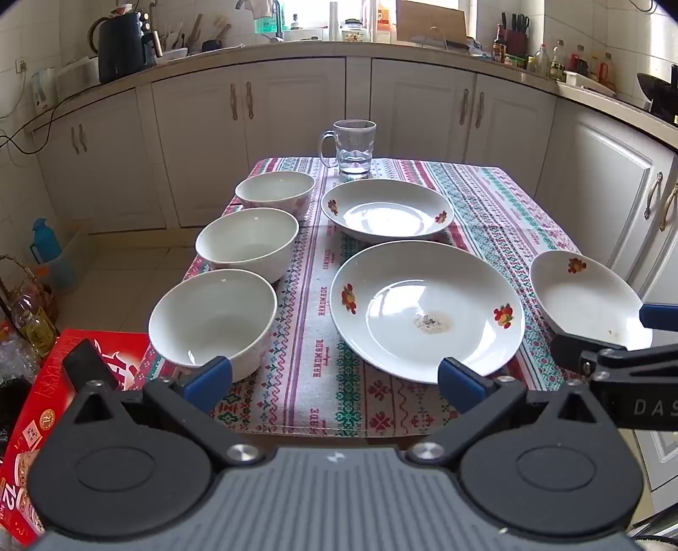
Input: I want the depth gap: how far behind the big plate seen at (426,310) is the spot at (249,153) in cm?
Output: That's about 81.0 cm.
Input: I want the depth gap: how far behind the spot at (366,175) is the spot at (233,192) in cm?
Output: That's about 63.8 cm.
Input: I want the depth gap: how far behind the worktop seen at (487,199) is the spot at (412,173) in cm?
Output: That's about 8.0 cm.
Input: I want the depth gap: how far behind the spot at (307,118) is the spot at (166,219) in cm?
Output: That's about 27.0 cm.
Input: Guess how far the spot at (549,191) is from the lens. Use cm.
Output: I'd estimate 104.1 cm.
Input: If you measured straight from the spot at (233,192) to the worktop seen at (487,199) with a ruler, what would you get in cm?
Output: Around 101.6 cm, point to point.
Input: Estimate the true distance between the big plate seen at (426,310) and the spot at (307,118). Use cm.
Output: My estimate is 97.3 cm.
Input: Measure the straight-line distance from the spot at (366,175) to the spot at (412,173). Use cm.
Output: approx 9.7 cm
